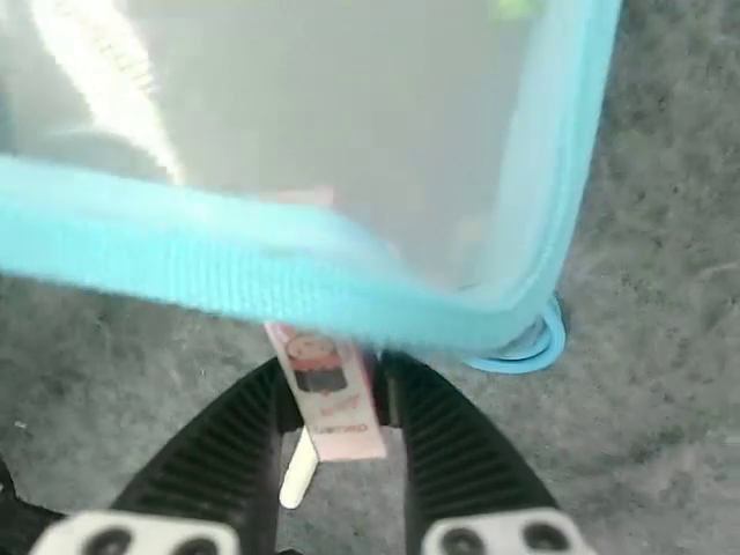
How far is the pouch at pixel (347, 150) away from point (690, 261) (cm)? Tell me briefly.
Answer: Somewhere around 14.5 cm.
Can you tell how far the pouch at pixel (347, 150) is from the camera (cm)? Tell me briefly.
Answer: Its depth is about 19.4 cm.
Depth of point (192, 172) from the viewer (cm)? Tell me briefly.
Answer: Roughly 19.7 cm.
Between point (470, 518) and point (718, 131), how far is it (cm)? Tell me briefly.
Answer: Just about 18.3 cm.
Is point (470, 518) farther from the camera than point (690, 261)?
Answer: No.
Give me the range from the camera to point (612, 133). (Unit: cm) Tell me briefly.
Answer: Its depth is about 19.3 cm.
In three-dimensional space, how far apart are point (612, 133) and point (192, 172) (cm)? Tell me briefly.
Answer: About 15.7 cm apart.
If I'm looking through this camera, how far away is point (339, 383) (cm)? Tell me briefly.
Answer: Roughly 11.9 cm from the viewpoint.
